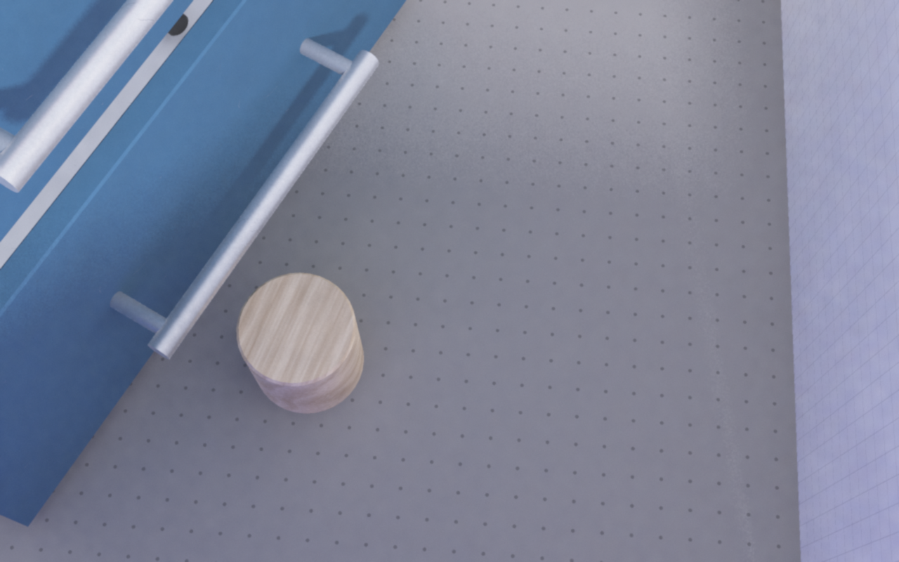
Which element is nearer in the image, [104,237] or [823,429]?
[104,237]

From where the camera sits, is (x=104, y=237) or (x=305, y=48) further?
(x=305, y=48)

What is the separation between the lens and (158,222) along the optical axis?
0.485m

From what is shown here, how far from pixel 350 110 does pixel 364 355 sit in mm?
140

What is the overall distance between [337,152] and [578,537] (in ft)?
0.777

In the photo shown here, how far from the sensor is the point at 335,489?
53.7cm

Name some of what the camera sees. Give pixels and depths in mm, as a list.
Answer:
- cylinder (301,342): 509 mm

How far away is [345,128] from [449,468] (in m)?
0.194

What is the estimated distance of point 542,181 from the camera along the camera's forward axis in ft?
1.954

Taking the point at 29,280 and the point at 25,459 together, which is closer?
the point at 29,280

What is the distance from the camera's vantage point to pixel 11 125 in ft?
1.238

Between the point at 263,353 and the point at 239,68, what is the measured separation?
0.127 meters

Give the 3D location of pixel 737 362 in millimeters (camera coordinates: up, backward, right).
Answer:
(-41, -560, 144)

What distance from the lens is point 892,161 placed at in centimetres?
44.2

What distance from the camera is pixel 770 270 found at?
0.577 meters

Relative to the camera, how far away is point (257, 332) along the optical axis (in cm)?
51.1

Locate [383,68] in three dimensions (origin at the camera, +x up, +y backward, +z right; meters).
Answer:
(0.118, -0.621, -0.036)

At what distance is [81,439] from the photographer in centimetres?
52.5
